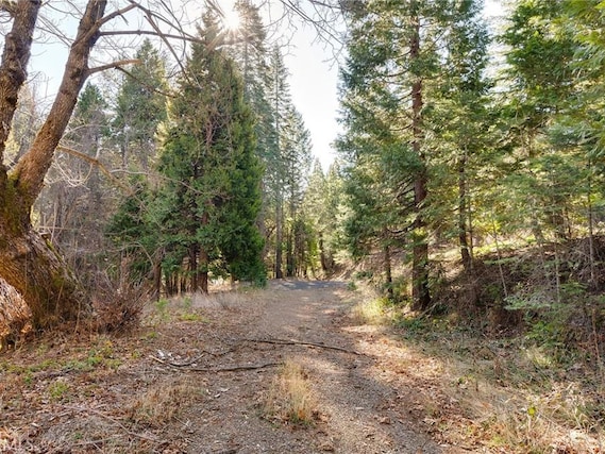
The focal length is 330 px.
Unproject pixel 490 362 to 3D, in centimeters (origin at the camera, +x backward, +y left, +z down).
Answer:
(-497, -274, 197)

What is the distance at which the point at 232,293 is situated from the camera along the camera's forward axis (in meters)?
12.0

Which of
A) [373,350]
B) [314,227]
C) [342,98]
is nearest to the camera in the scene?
[373,350]

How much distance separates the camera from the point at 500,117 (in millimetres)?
7341

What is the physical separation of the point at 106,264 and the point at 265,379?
10.4 meters

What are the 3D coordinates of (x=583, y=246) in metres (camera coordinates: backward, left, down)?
(-5.85, -4.76, 0.32)

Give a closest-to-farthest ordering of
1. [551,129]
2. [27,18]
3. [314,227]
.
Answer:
1. [27,18]
2. [551,129]
3. [314,227]

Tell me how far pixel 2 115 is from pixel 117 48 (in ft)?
6.31

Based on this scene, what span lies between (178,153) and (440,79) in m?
9.63

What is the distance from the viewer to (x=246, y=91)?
20386 millimetres

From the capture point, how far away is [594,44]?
3615mm

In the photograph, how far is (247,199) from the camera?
45.7 ft

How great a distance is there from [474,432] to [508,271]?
16.3ft

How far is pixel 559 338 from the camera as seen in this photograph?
514 cm

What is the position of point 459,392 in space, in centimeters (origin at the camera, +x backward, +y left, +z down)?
(-389, -180, 190)

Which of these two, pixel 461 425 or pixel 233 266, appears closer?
pixel 461 425

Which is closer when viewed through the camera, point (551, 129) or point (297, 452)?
point (297, 452)

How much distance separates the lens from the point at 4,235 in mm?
4085

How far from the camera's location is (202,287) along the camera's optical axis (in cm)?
1320

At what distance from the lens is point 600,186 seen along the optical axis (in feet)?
16.9

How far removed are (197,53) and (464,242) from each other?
9385 mm

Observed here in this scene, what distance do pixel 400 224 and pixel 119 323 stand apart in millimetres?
7169
